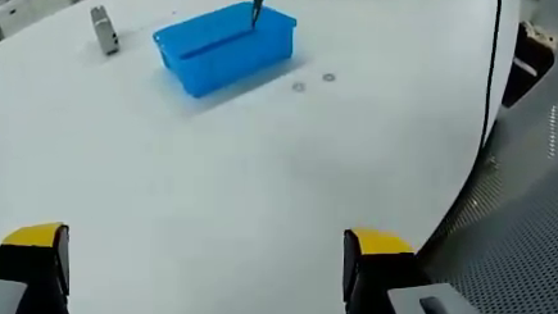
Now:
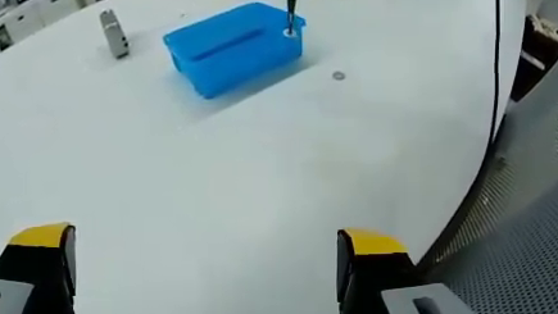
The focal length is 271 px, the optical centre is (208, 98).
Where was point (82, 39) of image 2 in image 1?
[73, 34]
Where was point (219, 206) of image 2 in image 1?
[206, 207]
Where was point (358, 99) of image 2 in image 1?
[348, 101]
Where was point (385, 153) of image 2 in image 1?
[374, 156]
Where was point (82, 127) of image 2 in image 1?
[70, 124]
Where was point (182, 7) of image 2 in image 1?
[174, 4]
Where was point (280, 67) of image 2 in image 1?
[270, 67]
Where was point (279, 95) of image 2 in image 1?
[268, 95]
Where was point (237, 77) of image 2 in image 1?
[227, 76]
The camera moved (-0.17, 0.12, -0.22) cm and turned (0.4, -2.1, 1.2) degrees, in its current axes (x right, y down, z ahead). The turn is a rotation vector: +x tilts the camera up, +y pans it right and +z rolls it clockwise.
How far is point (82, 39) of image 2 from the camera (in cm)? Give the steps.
Match in image 1: (73, 34)
Lens distortion: too large to triangulate
Depth by eye ~ 64.1 cm
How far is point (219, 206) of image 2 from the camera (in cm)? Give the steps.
Match in image 1: (206, 207)
Lens distortion: too large to triangulate
Depth by eye ~ 21.2 cm
